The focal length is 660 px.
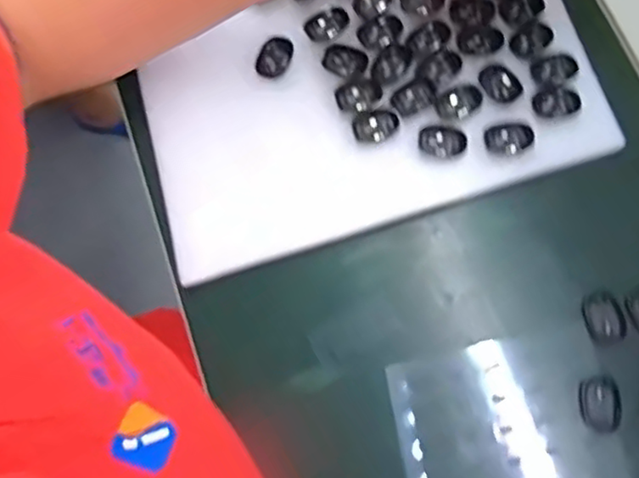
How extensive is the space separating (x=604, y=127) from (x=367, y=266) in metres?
0.156

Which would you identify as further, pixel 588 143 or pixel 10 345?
pixel 588 143

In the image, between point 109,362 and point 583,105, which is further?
point 583,105

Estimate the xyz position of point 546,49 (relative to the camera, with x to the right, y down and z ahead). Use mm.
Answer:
(135, -113, 370)

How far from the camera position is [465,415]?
0.343 m

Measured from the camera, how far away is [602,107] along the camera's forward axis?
35.6 cm

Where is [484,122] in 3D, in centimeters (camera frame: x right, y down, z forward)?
(9.5, -6.7, 36.4)

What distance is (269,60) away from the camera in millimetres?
395

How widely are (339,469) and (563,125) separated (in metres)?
0.225

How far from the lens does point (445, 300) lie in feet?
1.178

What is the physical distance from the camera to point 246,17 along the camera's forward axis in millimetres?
401

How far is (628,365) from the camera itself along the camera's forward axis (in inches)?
13.18

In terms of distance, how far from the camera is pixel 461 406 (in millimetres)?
346

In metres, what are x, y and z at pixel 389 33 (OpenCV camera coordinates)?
(0.043, -0.125, 0.389)

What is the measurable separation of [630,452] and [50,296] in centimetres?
28.0

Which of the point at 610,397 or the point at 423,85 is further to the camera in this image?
the point at 423,85

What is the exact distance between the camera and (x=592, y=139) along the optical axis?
354 mm

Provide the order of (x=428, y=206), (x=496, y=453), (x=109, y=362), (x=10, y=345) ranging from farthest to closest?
(x=428, y=206) → (x=496, y=453) → (x=109, y=362) → (x=10, y=345)

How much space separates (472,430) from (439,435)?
0.018 meters

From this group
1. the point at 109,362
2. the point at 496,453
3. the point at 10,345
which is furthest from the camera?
the point at 496,453

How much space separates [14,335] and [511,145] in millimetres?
256

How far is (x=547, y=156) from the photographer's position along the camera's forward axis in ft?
1.169

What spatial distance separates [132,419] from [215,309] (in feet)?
0.395
